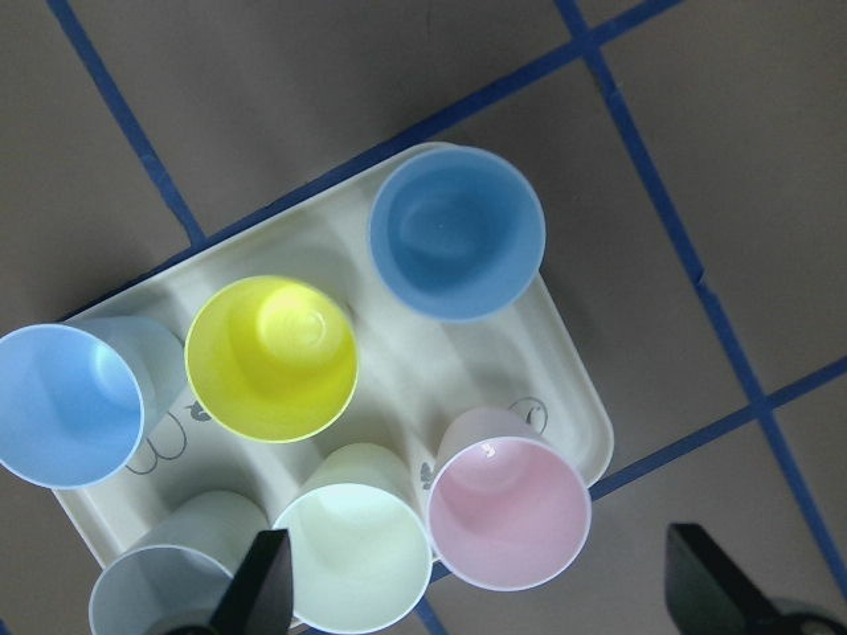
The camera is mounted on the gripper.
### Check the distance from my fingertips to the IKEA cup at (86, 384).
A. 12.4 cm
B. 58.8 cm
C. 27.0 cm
C

